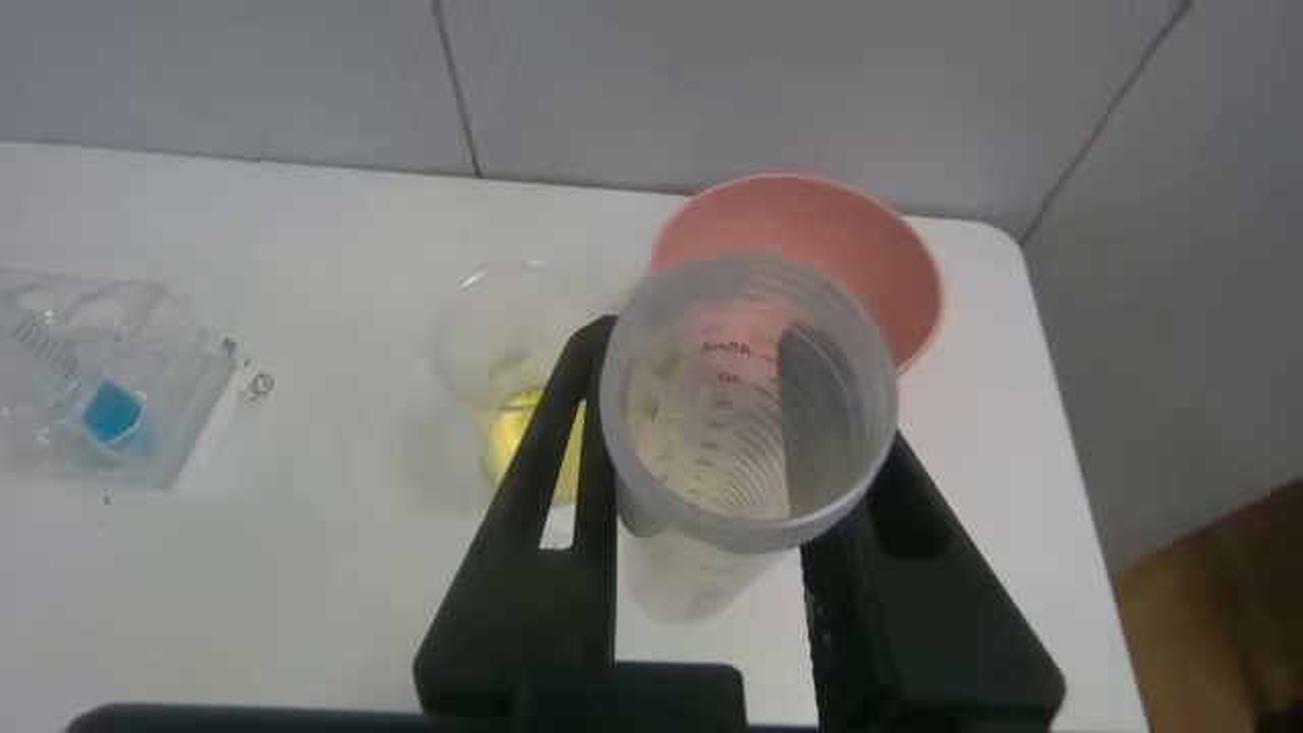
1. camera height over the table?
0.324 m
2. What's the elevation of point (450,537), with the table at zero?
0.000 m
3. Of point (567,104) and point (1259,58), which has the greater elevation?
point (1259,58)
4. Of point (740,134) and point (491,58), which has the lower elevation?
point (740,134)
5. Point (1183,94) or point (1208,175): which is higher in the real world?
point (1183,94)
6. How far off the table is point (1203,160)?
0.065 m
